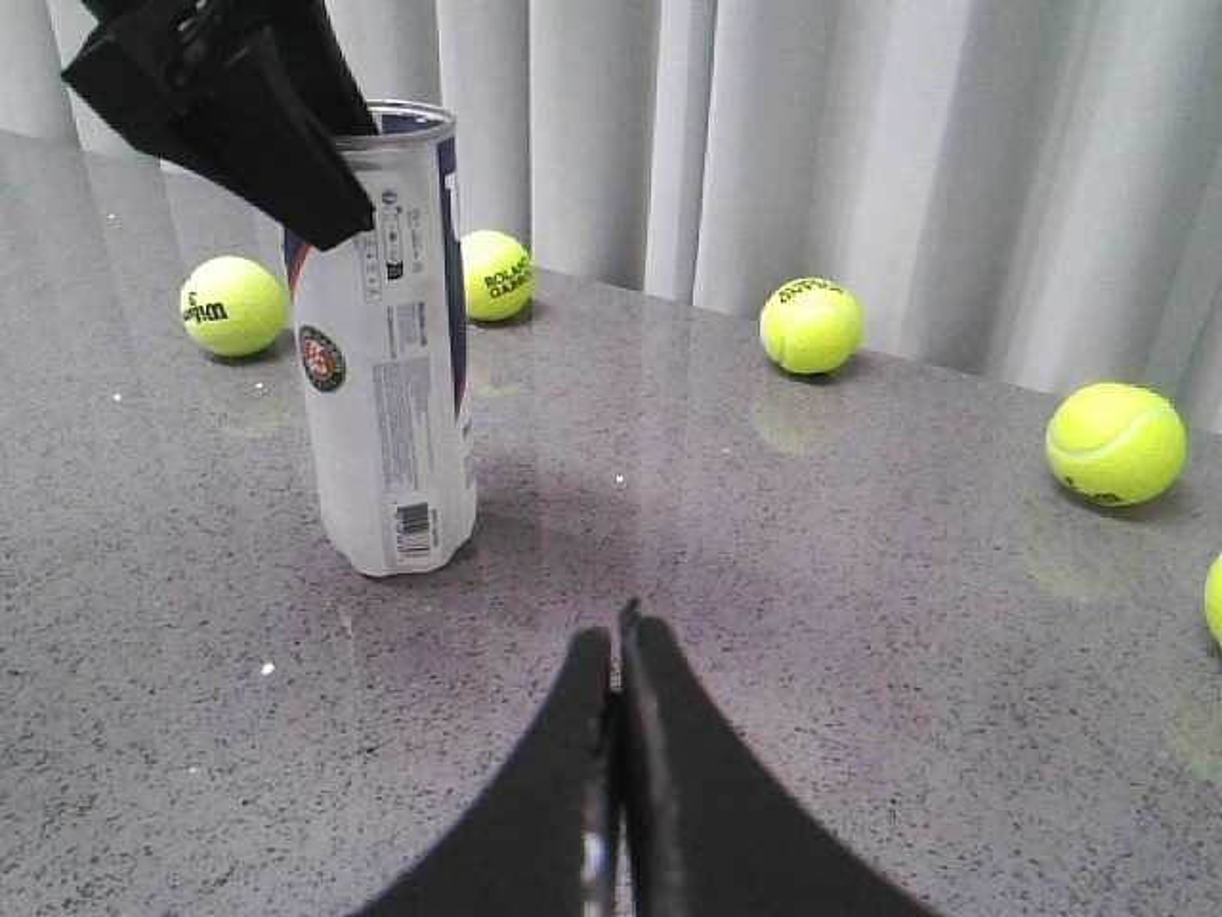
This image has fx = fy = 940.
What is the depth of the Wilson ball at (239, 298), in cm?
62.7
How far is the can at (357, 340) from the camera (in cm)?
39.2
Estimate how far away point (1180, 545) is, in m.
0.499
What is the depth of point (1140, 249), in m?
0.606
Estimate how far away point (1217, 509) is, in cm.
53.2
